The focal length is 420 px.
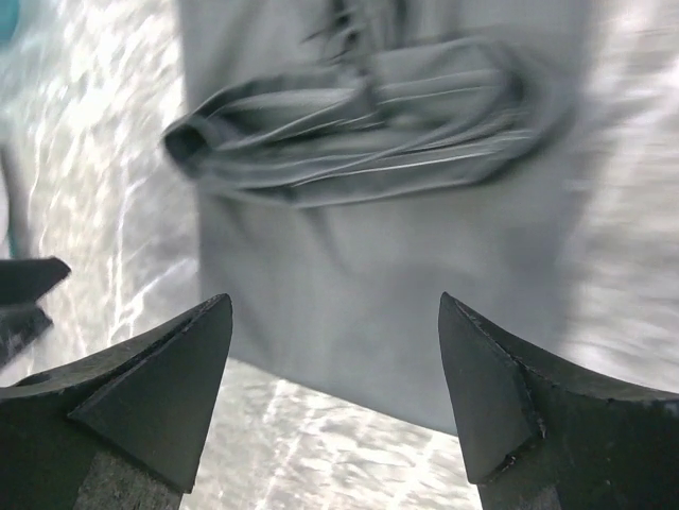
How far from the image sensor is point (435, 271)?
0.216 metres

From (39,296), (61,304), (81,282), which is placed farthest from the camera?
(61,304)

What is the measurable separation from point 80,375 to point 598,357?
19.9 cm

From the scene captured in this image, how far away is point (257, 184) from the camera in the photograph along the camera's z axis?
22.2cm

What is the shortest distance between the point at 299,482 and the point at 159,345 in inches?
10.22

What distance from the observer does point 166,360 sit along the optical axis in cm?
9.6

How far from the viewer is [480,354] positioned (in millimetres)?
100

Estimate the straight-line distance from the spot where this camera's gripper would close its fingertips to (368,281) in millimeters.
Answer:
90

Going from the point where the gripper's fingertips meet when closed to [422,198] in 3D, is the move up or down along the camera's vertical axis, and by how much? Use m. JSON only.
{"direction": "up", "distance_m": 0.046}

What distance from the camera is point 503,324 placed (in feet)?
0.674

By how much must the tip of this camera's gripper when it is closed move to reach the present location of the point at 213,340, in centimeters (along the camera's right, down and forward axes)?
(-3.6, 0.9, -2.0)

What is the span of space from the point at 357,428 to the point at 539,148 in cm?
19.7

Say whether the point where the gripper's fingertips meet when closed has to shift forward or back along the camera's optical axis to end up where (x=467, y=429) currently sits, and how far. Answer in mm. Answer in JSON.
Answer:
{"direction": "back", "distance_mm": 37}

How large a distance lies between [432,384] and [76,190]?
1.100 ft

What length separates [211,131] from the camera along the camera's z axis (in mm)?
223

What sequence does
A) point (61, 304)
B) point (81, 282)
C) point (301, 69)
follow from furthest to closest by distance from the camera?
1. point (61, 304)
2. point (81, 282)
3. point (301, 69)

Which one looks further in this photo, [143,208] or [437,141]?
[143,208]

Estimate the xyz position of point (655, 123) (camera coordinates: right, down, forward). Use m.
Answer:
(0.118, -0.049, 0.158)

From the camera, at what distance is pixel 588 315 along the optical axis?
0.609 feet

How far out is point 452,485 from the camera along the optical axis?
243 millimetres

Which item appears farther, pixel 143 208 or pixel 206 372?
pixel 143 208

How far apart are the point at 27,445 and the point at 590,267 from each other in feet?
0.642

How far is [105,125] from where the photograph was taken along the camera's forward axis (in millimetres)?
320

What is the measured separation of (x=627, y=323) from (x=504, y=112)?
0.106 metres

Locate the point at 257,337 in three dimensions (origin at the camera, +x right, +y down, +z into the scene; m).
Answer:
(-0.064, 0.059, 0.293)

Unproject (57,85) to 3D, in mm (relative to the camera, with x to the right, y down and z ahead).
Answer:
(-237, -136, 337)

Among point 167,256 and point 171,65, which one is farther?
point 167,256
